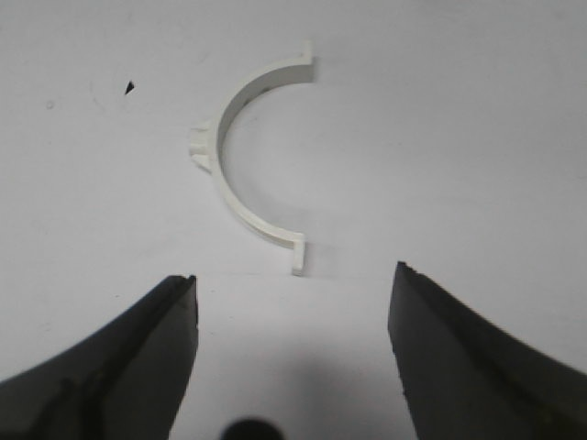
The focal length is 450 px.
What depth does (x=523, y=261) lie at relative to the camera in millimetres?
268

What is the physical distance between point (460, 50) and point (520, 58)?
0.135 feet

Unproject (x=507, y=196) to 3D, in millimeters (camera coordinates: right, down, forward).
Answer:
(132, -2, 281)

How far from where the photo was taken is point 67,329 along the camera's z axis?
0.25m

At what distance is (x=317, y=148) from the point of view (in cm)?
28.9

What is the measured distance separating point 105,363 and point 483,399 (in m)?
0.06

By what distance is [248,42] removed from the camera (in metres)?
0.31

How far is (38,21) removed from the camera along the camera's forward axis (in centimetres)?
31.6

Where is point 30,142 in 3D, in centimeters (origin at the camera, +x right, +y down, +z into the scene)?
(-16.6, -3.6, 28.6)

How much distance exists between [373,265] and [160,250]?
0.413 ft

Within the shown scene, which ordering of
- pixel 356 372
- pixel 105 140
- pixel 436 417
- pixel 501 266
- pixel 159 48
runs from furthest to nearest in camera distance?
pixel 159 48
pixel 105 140
pixel 501 266
pixel 356 372
pixel 436 417

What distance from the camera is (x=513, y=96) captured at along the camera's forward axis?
0.997ft

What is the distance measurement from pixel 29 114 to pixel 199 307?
0.17 meters

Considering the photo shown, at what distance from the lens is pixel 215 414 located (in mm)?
239

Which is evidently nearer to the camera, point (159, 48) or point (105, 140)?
point (105, 140)

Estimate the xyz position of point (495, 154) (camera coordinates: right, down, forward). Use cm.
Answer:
(12.9, -2.9, 29.0)

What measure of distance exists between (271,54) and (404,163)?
119mm

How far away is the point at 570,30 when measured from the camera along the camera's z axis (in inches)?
12.72

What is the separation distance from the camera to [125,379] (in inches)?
2.99

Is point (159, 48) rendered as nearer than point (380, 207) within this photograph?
No

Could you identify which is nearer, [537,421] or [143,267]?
[537,421]

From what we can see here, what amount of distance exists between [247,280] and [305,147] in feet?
0.30

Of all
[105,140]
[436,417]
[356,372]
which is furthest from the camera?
[105,140]
